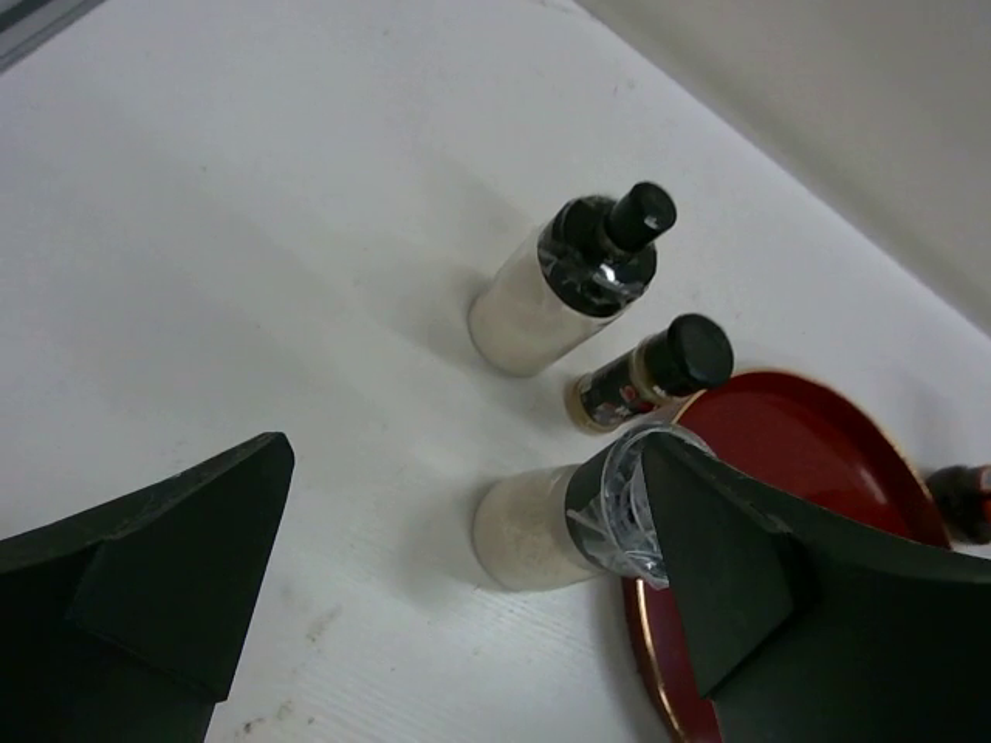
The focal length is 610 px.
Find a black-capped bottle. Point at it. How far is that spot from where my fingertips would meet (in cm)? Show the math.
Where the fingertips would meet: pixel (464, 447), depth ≈ 14.9 cm
Black-capped bottle: pixel (586, 263), depth ≈ 27.9 cm
Ahead = object depth - fingertip depth = 27.9 - 14.9 = 13.0 cm
Right of the fingertips ≈ 5.2 cm
Down from the fingertips ≈ -7.0 cm
Total distance = √(ahead² + right² + down²) = √(13.0² + 5.2² + (-7.0)²) = 15.7 cm
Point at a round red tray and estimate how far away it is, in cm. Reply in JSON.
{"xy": [790, 432], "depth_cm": 45.4}
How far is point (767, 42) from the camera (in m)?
0.528
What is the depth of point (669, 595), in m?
0.362
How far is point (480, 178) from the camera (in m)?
0.415
